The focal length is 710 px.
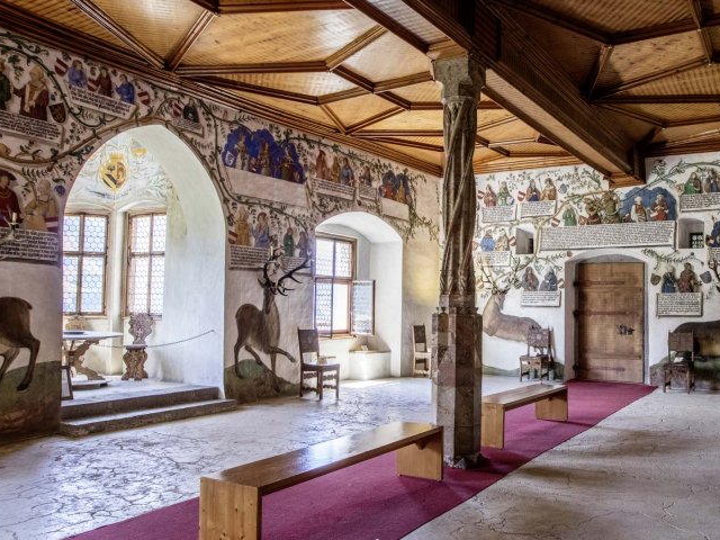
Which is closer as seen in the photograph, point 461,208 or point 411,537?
point 411,537

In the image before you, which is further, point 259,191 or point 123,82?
point 259,191

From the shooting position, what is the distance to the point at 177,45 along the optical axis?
23.9 feet

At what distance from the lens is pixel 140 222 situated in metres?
11.6

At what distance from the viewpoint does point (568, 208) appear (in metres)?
11.3

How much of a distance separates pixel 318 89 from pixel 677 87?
411 centimetres

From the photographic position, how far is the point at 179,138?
8240mm

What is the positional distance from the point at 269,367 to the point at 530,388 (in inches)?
140

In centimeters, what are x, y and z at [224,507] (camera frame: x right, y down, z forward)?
(-65, 118, 366)

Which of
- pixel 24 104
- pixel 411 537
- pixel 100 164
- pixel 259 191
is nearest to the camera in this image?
pixel 411 537

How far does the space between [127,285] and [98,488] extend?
22.5ft

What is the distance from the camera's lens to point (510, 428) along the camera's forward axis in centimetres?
705

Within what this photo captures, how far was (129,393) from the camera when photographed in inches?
329

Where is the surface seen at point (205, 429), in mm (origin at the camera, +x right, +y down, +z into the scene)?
(-1479, 1566, 7295)

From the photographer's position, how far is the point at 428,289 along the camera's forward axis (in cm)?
1235

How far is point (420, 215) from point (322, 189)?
260 centimetres

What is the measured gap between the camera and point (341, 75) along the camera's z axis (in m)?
7.60

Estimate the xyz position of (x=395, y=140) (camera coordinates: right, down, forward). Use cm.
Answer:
(55, -192, 1054)

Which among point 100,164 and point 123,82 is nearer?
point 123,82

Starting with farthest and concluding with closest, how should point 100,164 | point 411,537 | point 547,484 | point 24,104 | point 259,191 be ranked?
point 100,164 > point 259,191 > point 24,104 > point 547,484 > point 411,537

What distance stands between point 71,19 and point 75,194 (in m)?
5.07

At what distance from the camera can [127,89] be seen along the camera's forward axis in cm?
773

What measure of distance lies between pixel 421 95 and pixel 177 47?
2657 mm
